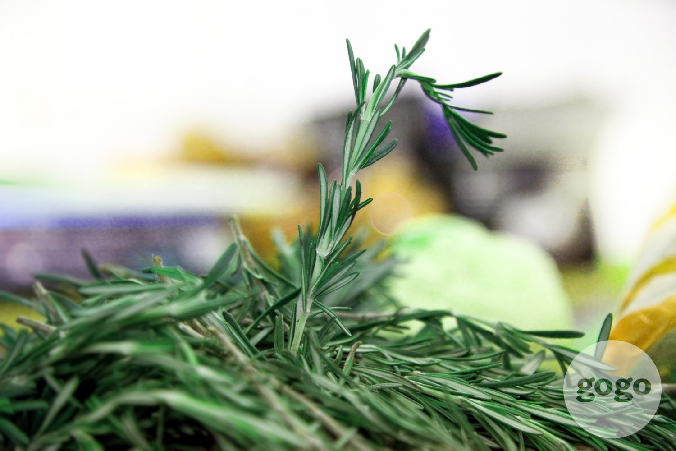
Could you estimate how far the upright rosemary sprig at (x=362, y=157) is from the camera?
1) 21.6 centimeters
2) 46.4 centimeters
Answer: 1
